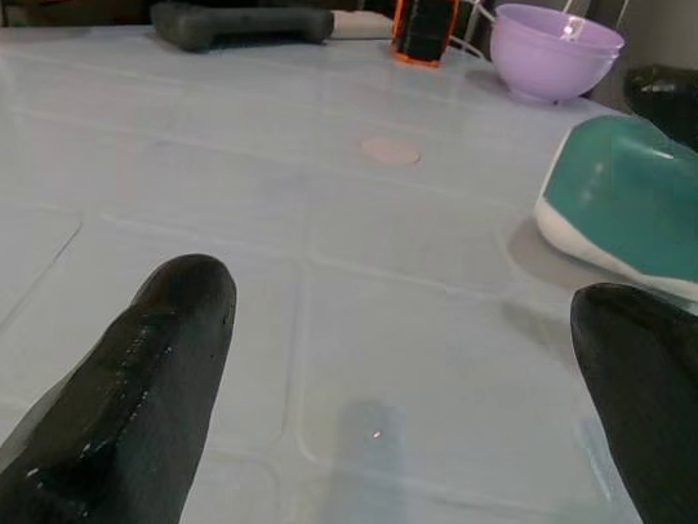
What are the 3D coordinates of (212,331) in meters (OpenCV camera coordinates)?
(-0.023, 0.012, 0.089)

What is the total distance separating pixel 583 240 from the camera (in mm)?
272

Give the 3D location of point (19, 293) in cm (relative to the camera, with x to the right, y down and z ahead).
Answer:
(-13.1, 1.3, 21.1)

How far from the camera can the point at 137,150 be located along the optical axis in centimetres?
32.9

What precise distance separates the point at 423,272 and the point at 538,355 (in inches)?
2.71

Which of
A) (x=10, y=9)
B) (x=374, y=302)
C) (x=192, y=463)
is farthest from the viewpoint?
(x=10, y=9)

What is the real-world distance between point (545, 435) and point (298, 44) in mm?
544

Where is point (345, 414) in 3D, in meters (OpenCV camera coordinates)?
(-0.001, 0.054, 0.184)

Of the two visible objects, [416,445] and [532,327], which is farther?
[532,327]

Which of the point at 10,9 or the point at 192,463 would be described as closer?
the point at 192,463

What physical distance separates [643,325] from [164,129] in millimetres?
345

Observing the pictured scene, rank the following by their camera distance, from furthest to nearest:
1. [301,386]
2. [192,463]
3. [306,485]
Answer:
[301,386] > [306,485] > [192,463]

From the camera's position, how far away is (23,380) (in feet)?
0.583

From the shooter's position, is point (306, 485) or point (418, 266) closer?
point (306, 485)

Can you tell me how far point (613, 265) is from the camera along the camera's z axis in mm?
271

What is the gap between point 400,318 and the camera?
23.2cm

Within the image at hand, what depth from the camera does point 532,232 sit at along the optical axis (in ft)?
1.030

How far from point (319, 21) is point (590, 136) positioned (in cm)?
43.0

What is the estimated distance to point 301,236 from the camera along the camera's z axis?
27.3cm

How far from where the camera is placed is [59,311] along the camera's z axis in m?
0.206

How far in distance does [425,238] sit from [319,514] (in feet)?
0.562

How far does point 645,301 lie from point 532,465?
0.113 meters

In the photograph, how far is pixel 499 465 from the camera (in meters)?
0.175
